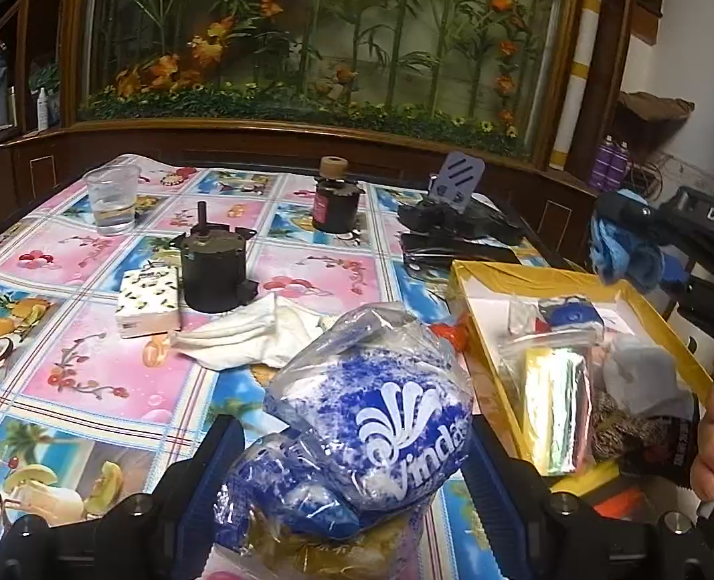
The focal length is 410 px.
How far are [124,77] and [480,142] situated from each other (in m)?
1.364

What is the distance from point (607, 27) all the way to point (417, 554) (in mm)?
1871

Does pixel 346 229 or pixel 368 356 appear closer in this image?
pixel 368 356

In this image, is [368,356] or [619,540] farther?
[368,356]

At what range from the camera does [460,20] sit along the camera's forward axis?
1.234 meters

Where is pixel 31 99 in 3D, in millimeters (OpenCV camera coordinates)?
(-1291, -790, 1125)

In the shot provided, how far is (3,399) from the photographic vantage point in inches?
8.31

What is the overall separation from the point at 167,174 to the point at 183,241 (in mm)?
419

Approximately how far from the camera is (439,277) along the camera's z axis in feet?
1.525

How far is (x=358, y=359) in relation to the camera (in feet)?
0.341

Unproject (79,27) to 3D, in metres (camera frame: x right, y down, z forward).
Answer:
(-1.039, -1.020, 1.052)

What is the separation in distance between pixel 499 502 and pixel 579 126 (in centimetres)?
180.7

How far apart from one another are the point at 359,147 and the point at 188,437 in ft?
4.175

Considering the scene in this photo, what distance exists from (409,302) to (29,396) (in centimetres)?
35.2

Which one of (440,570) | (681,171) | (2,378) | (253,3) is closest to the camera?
(440,570)

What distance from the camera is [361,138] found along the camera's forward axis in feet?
4.356

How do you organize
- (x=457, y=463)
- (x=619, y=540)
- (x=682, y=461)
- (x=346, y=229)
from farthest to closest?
(x=346, y=229) > (x=682, y=461) > (x=457, y=463) > (x=619, y=540)

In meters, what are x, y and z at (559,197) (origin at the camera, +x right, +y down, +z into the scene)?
(0.776, -0.362, 1.419)

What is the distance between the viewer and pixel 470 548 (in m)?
0.192

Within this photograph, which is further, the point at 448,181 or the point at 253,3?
the point at 253,3

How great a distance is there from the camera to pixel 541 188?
1.442m

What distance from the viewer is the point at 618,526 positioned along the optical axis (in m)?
0.062

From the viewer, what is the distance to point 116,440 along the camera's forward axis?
215 millimetres
